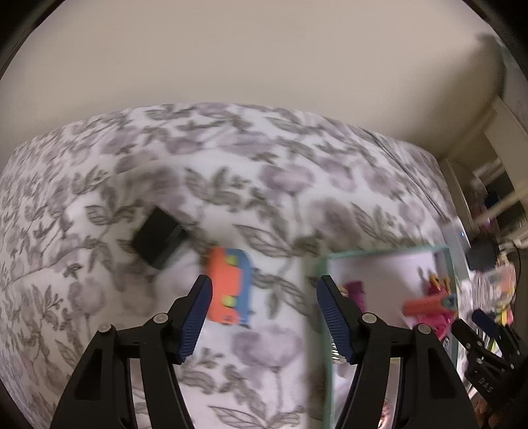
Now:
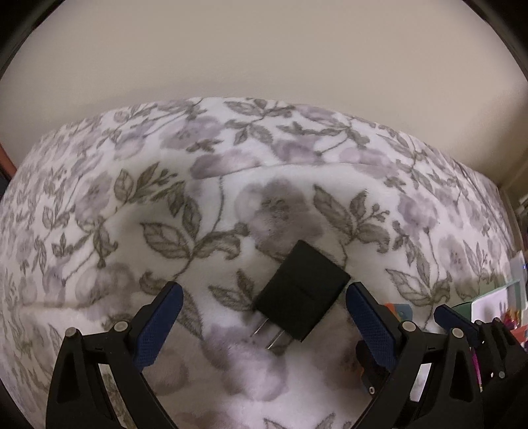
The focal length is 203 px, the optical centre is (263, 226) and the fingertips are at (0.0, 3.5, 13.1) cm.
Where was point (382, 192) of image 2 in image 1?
[244, 166]
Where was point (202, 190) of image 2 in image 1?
[118, 181]
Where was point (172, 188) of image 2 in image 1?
[103, 182]
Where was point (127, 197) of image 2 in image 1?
[79, 191]
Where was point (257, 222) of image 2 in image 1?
[146, 197]
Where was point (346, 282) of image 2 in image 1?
[181, 233]
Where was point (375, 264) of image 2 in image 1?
[225, 221]
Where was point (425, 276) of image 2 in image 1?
[281, 232]
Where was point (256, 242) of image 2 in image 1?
[143, 210]
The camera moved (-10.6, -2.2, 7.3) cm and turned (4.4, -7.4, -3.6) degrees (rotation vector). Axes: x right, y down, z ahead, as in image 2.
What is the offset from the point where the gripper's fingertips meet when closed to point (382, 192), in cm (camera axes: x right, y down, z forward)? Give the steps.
Same point in image 1: (244, 166)
Lens distortion: too large to triangulate
Depth by eye ~ 18.0 cm
Right of the camera ~ 12.2 cm
Down from the camera ~ -3.5 cm
From the fingertips = (right, down, depth) - fingertips = (12.2, -3.5, 18.0) - (0.0, 3.5, 13.1) = (12.2, -7.0, 4.9) cm
Would closing now pinch that exact spot? no
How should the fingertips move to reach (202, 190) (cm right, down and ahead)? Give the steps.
Same point in image 1: (118, 181)
Lens distortion: too large to triangulate
Depth by eye ~ 16.3 cm
Right of the camera ~ -5.1 cm
Down from the camera ~ -3.0 cm
From the fingertips = (right, down, depth) - fingertips = (-5.1, -3.0, 16.3) - (0.0, 3.5, 13.1) = (-5.1, -6.5, 3.2) cm
Would closing now pinch that exact spot? no
